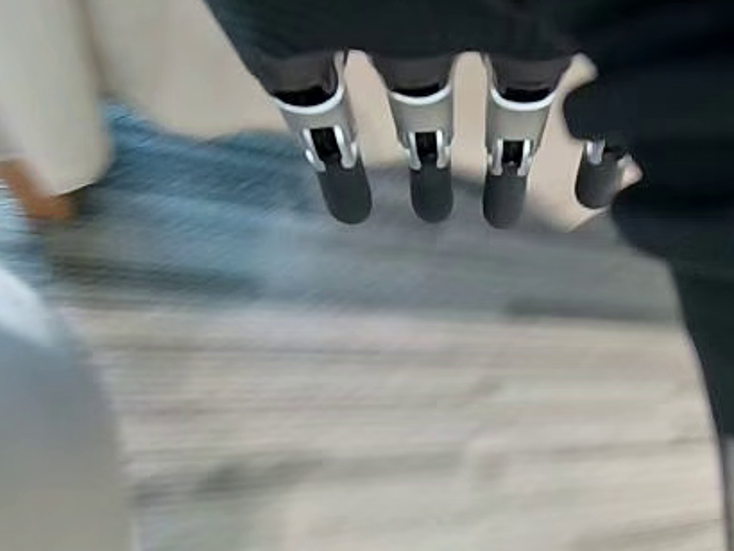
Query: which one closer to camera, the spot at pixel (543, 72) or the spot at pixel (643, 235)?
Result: The spot at pixel (643, 235).
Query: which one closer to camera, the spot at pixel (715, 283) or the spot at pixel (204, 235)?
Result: The spot at pixel (715, 283).
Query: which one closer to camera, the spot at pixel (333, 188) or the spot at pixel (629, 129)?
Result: The spot at pixel (629, 129).
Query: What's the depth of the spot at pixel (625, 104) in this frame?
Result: 58 mm.
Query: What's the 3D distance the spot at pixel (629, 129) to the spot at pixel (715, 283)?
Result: 21 mm.
